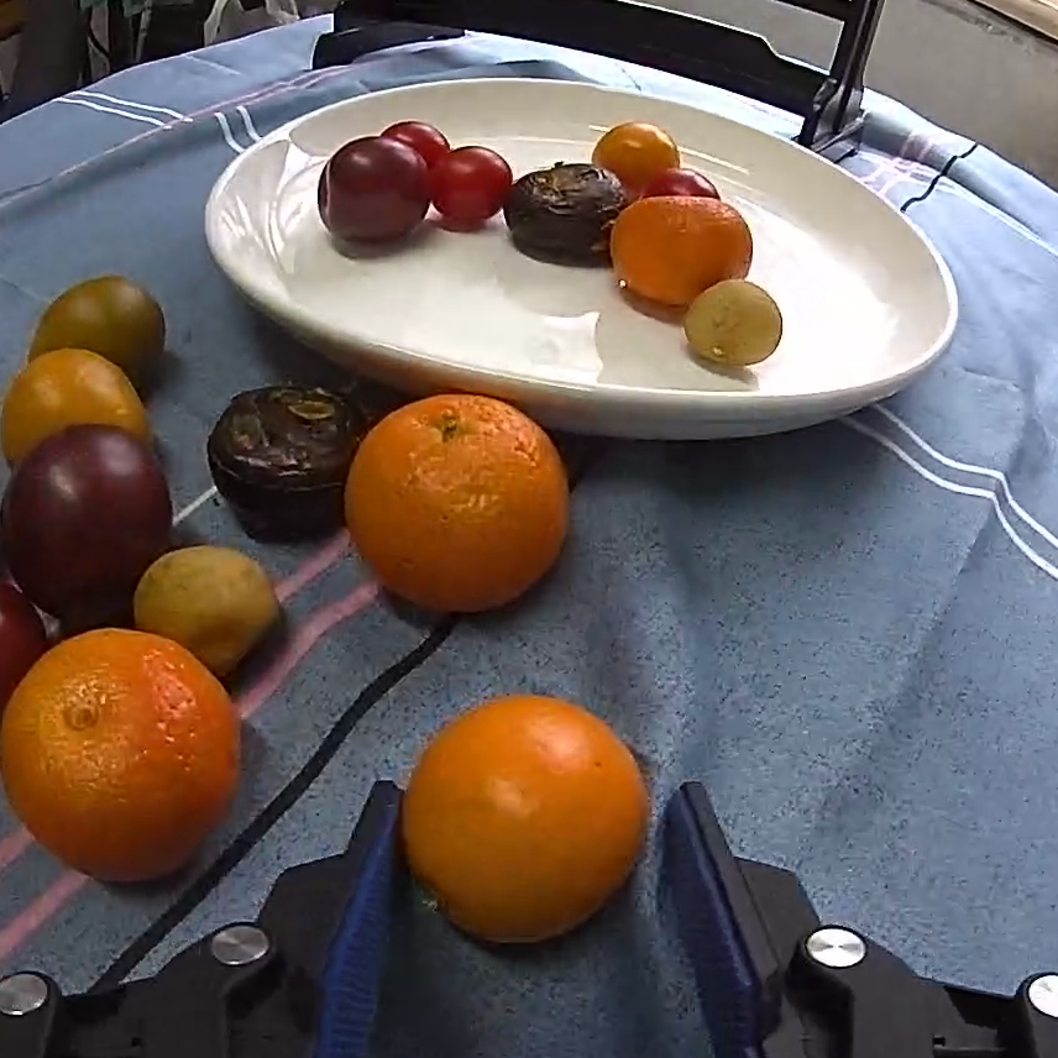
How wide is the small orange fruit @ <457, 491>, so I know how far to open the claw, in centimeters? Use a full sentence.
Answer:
The small orange fruit @ <457, 491> measures 4.5 cm across.
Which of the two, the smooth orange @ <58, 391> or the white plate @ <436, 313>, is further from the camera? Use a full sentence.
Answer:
Of the smooth orange @ <58, 391> and the white plate @ <436, 313>, the camera is farther from the white plate.
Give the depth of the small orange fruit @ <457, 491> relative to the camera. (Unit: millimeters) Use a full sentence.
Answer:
In this image, the depth of the small orange fruit @ <457, 491> is roughly 138 mm.
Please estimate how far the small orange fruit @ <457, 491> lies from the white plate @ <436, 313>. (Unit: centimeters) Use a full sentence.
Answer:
The distance of the small orange fruit @ <457, 491> from the white plate @ <436, 313> is about 10.5 cm.
